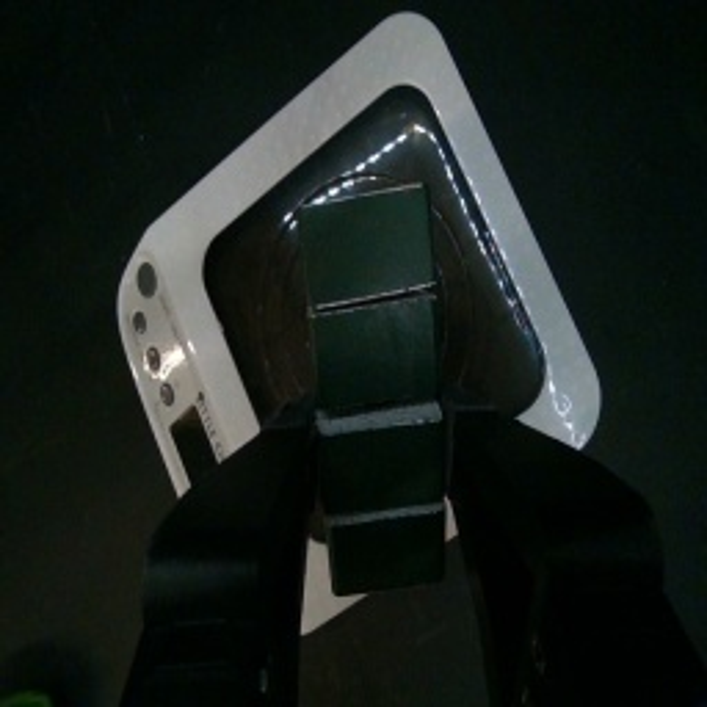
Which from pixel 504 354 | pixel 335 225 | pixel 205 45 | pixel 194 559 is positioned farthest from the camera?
pixel 205 45

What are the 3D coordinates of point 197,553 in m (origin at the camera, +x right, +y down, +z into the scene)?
(-0.026, 0.025, 0.071)

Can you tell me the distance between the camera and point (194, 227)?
0.698 feet

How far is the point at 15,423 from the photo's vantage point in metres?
0.251

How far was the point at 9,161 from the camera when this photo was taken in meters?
0.259

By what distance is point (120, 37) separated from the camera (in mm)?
250

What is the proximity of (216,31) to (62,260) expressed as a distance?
13.3cm

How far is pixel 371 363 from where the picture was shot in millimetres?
111

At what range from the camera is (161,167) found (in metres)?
0.242

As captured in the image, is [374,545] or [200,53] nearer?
[374,545]

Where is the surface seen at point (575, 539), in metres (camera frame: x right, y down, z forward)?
(0.037, 0.024, 0.072)

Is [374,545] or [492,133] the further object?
[492,133]

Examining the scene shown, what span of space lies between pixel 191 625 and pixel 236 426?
0.139m

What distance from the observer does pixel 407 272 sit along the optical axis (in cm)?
10.9

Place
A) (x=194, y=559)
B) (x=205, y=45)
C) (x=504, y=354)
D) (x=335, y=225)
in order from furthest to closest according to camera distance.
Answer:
1. (x=205, y=45)
2. (x=504, y=354)
3. (x=335, y=225)
4. (x=194, y=559)

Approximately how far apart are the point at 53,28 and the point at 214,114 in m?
0.115

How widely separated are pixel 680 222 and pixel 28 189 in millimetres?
351

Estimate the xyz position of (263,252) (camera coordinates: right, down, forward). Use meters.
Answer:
(-0.046, -0.037, 0.215)

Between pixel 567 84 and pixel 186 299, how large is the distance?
20.2cm

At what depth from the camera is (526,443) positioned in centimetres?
9.6

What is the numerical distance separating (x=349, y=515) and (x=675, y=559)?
0.171 meters

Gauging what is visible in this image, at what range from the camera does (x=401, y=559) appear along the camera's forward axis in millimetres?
116

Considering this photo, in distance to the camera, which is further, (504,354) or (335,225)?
(504,354)
